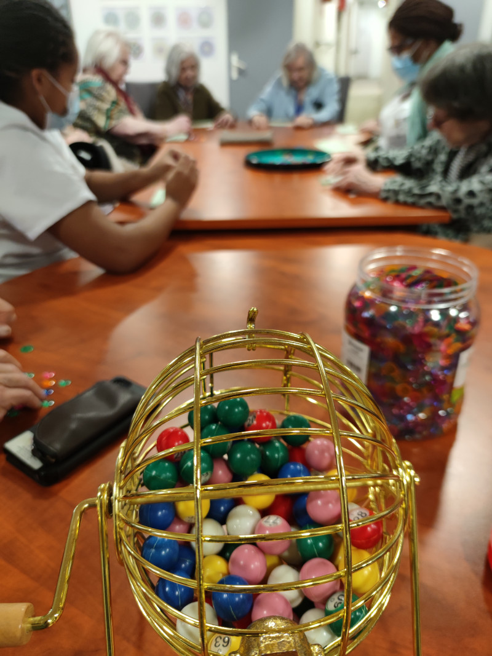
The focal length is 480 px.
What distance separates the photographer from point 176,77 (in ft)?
11.3

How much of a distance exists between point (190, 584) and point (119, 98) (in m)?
2.83

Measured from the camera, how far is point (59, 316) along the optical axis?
804 mm

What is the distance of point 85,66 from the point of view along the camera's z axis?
2689 millimetres

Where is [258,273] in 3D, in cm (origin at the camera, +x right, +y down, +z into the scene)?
(2, -11, 94)

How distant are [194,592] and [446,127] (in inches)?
51.5

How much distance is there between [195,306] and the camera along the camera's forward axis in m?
0.82

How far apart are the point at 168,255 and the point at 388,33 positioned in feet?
5.07

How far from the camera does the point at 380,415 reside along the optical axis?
0.34m

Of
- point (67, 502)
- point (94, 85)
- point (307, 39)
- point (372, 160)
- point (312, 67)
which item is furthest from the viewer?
point (307, 39)

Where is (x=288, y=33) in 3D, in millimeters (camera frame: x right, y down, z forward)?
(373, -2571, 4195)

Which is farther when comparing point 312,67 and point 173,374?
point 312,67

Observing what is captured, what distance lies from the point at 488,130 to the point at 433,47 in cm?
83

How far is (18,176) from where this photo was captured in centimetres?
88

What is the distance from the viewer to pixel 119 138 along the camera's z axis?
101 inches

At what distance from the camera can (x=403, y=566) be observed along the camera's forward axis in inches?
16.1

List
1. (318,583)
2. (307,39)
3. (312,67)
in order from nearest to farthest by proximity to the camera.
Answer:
(318,583) → (312,67) → (307,39)

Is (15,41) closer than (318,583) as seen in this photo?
No

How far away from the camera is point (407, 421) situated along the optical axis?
1.73ft

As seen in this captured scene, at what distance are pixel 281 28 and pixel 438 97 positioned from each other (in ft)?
11.7

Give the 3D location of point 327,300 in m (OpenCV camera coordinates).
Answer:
(0.14, -0.05, 0.83)

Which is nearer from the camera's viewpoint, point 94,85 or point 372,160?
point 372,160

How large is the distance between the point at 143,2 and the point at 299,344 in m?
4.79
